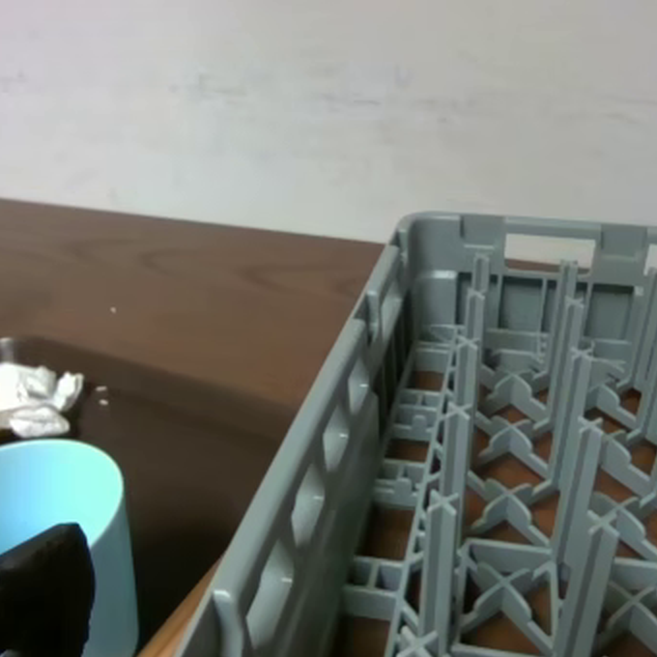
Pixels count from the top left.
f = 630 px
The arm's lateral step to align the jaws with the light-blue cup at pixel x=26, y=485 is 5.9 inches to the left.
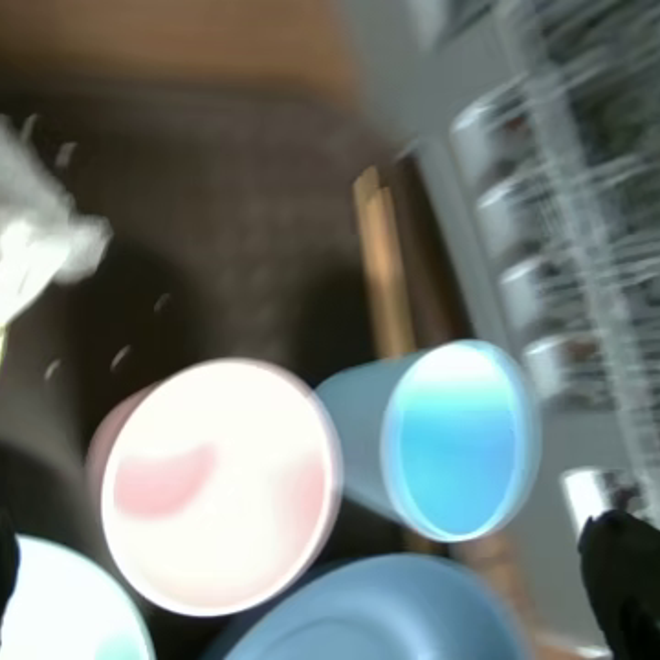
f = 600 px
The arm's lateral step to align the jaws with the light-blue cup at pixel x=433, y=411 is 2.3 inches to the right.
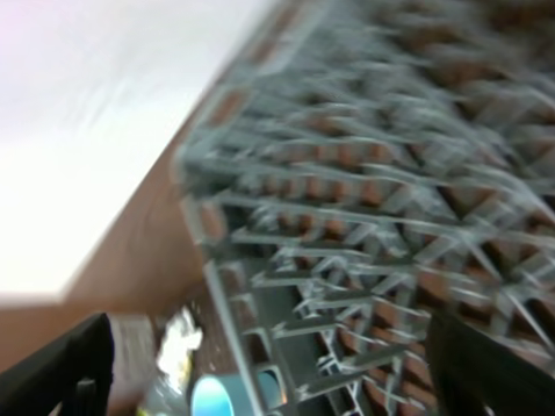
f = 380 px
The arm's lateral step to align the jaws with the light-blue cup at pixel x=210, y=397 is 2.9 inches to the left.
